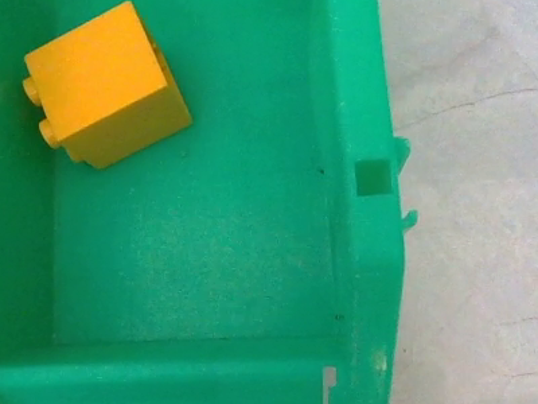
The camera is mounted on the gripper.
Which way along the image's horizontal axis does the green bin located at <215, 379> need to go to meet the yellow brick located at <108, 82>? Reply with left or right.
left

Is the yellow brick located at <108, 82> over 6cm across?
no

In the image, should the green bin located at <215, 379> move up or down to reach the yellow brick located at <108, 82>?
up

